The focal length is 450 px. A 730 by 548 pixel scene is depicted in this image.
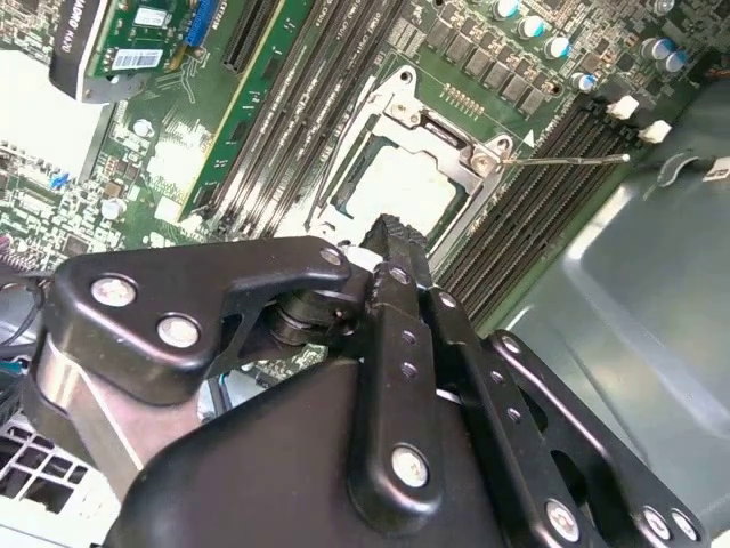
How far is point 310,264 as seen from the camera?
4.11 inches

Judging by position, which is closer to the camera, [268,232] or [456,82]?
[456,82]

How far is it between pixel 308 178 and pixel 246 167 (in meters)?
0.030

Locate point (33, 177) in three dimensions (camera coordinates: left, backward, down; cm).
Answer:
(16.2, -22.0, -4.7)

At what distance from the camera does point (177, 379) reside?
6.6cm

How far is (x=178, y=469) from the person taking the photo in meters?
0.055

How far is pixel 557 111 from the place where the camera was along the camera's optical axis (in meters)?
0.209

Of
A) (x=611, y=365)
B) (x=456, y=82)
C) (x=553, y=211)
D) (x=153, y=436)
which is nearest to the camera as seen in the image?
(x=153, y=436)

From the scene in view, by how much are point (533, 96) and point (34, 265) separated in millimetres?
267

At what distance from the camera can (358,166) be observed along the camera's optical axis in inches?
8.48

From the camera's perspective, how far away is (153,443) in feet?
0.205

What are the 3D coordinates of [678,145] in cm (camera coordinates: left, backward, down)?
(-14.5, -20.6, -5.8)

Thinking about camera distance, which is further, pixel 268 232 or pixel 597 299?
pixel 268 232

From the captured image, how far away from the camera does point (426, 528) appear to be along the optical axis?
6.2 centimetres

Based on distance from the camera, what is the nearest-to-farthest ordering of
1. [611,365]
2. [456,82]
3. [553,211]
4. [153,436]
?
[153,436], [611,365], [456,82], [553,211]

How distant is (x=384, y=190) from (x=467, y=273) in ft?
0.217

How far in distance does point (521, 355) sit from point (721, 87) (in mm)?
175

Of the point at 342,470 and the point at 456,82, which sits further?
the point at 456,82

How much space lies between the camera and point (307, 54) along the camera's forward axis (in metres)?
0.196

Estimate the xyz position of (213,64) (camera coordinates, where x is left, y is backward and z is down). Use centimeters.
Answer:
(6.6, -19.9, -9.2)

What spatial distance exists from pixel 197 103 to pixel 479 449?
0.192 meters

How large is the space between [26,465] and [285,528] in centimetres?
24.0

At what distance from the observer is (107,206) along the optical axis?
22.4 cm
